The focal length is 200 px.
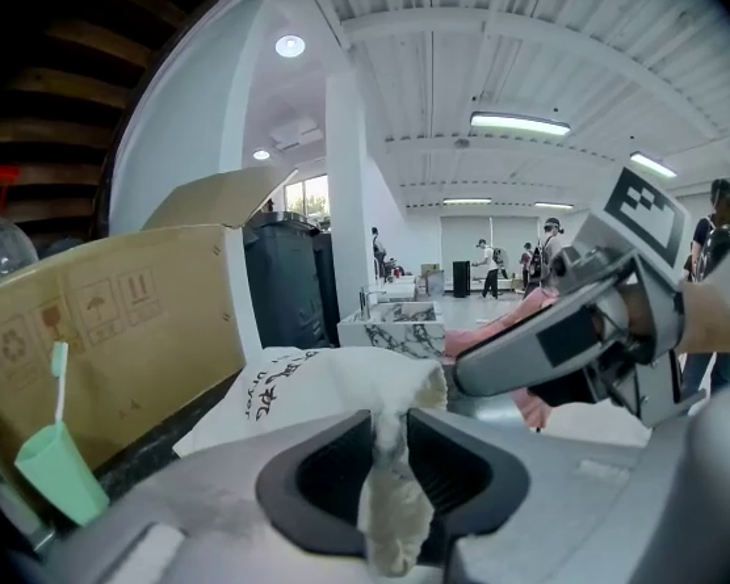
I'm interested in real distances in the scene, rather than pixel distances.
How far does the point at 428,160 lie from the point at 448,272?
2.869 meters

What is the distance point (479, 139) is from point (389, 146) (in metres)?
1.248

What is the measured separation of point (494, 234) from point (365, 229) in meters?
4.550

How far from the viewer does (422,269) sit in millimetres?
5132

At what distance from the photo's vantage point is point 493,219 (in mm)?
4270

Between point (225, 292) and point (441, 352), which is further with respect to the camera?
point (441, 352)

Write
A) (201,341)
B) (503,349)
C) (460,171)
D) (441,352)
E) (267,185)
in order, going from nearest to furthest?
1. (503,349)
2. (201,341)
3. (267,185)
4. (441,352)
5. (460,171)

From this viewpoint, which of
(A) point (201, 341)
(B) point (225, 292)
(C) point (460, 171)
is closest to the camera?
(A) point (201, 341)

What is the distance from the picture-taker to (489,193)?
3.605m

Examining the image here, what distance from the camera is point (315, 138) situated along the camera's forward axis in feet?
12.936

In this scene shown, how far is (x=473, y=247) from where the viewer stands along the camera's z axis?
15.114 feet

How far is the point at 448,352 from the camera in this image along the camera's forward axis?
1113 millimetres

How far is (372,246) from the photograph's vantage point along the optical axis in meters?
1.402

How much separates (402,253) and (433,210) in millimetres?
1403

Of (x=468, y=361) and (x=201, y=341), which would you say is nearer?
(x=468, y=361)

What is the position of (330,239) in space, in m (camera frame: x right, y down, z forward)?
(-0.259, -0.391, 1.455)

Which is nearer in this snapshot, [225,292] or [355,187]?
[225,292]

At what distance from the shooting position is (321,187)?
519.9cm

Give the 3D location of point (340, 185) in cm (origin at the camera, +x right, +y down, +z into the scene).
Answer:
(-16.7, -70.6, 124.4)

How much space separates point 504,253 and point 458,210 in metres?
1.608

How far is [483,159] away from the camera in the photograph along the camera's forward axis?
2600 mm

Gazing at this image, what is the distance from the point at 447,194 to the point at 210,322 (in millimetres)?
4839

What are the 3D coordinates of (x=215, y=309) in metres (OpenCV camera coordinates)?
(-0.267, 0.026, 0.312)
